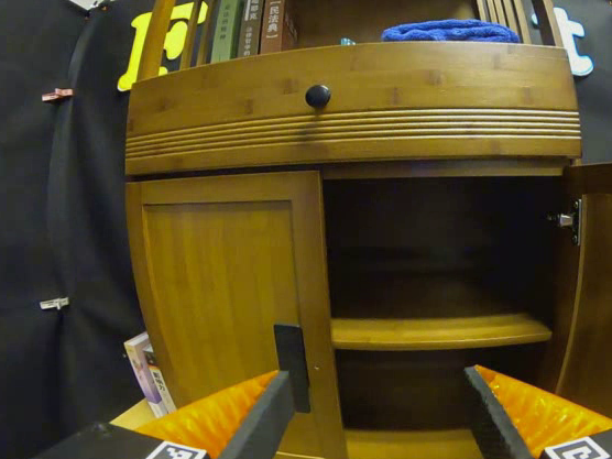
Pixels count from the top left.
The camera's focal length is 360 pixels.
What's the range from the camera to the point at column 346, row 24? about 70.0 cm
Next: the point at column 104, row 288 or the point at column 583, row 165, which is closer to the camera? the point at column 583, row 165
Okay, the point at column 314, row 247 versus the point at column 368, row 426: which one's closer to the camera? the point at column 314, row 247
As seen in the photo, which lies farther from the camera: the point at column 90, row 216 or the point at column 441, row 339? the point at column 90, row 216
